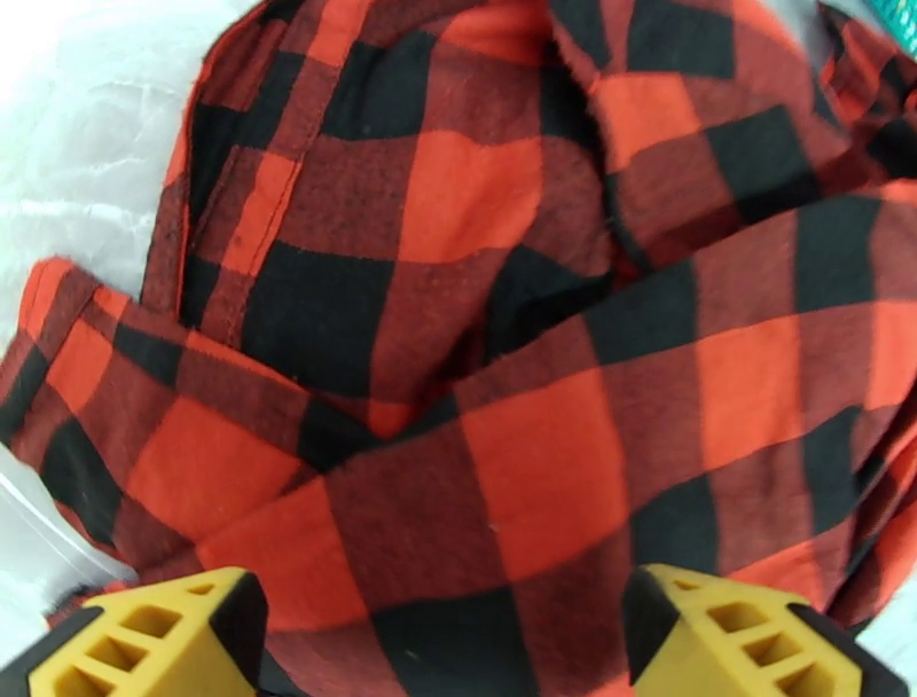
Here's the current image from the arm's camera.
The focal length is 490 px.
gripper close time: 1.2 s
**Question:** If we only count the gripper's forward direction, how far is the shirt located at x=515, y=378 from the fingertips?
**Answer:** 5.2 cm

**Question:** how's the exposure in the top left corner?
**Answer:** It's very bright and looks washed out there.

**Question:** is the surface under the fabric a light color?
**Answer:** Yes, it's whitish.

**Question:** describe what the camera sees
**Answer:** A crumpled red and black checked shirt lies on a pale, shiny surface, with two yellow and black gripper fingers at the bottom edge.

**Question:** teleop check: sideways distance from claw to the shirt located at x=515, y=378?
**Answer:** Right 1.6 cm

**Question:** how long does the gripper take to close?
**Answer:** The gripper close time is 1.2 s.

